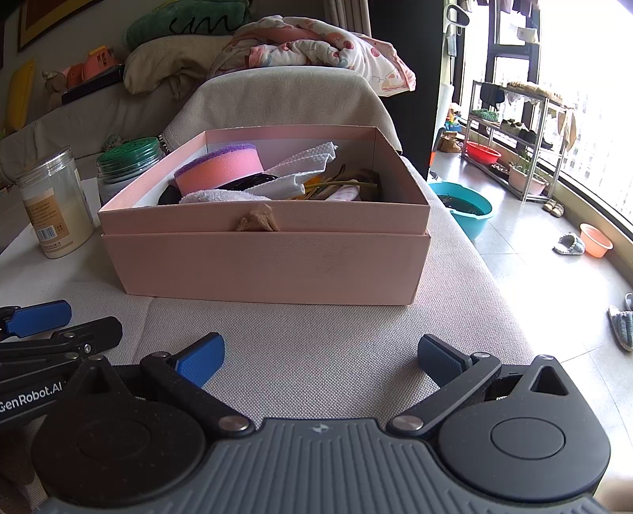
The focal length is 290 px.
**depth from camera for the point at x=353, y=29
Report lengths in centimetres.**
I'd estimate 62.9cm.

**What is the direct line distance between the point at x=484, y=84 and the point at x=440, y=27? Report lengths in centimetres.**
It comes to 156.4cm.

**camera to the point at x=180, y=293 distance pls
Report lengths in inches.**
Looks like 6.8in.

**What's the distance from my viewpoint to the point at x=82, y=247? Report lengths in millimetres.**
Roughly 229mm from the viewpoint.

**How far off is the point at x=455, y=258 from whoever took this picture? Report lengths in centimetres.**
Estimated at 21.3cm.

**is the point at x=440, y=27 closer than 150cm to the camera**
yes

